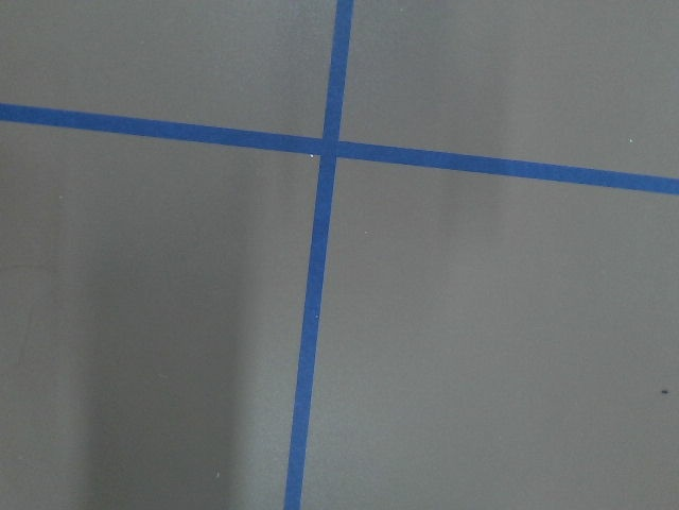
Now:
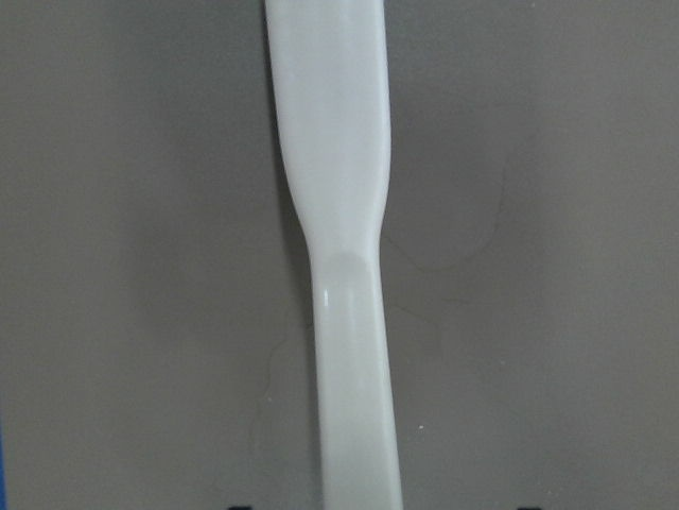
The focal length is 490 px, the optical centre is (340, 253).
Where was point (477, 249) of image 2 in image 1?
[8, 369]
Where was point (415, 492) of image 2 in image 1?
out of view
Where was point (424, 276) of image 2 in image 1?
out of view
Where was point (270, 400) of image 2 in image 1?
out of view
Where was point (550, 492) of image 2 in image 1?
out of view
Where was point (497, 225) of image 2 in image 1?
[23, 353]
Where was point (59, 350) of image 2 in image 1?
out of view
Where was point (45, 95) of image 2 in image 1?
out of view
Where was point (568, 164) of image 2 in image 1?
[80, 314]
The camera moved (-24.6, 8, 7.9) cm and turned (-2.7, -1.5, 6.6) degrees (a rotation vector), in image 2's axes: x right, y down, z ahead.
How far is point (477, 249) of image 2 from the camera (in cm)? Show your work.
Same point in image 1: (8, 369)
Lens distortion: small
With the camera's turn undone = (8, 369) rotated by (2.7, 1.5, -6.6) degrees = (44, 379)
Parallax in x = 44 - 477 = -433 px
Pixels from centre = 44 - 340 = -296 px
Depth = (focal length × move right - pixels from centre × move ahead) / parallax = (490 × (-24.6) - (-296) × 7.9) / (-433) = (-12054 - (-2338.4)) / (-433) = -9715.6 / (-433) = 22.4 cm
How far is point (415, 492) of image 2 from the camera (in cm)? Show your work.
Same point in image 1: out of view, so can't triangulate
Depth by eye ≈ 23.3 cm
